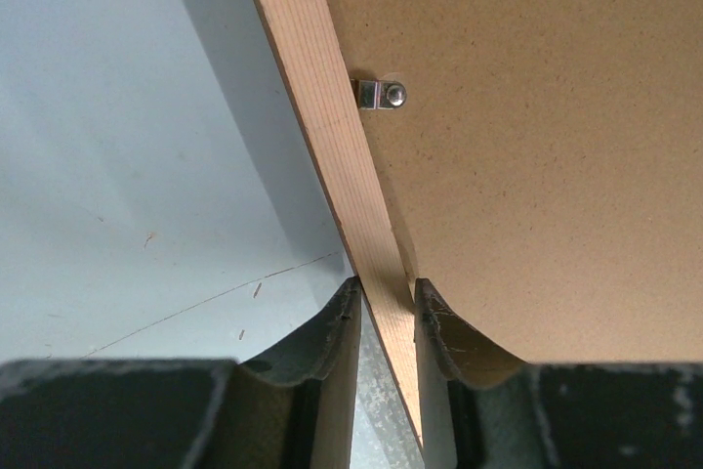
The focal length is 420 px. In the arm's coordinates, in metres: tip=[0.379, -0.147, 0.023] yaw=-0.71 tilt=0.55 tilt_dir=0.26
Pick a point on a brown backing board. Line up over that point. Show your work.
Brown backing board: pixel (587, 150)
Where the gripper would land: (388, 288)
Gap right in the image ≈ 0.082 m
Gap up in the image ≈ 0.041 m
Image right, in the arm's axes = (cos(yaw), sin(yaw)) = (cos(-0.71), sin(-0.71)) = (0.758, -0.652)
Image up, in the arm's axes = (-sin(yaw), cos(yaw)) = (0.652, 0.758)
Move = gap right · image right + gap up · image up = 0.082 · (0.758, -0.652) + 0.041 · (0.652, 0.758) = (0.089, -0.022) m
Goal = tip + move = (0.379, -0.147) + (0.089, -0.022) = (0.468, -0.169) m
Distance to move = √(0.089² + (-0.022)²) = 0.092 m
Already lined up (within 0.02 m)? 0.092 ≥ 0.02, so no
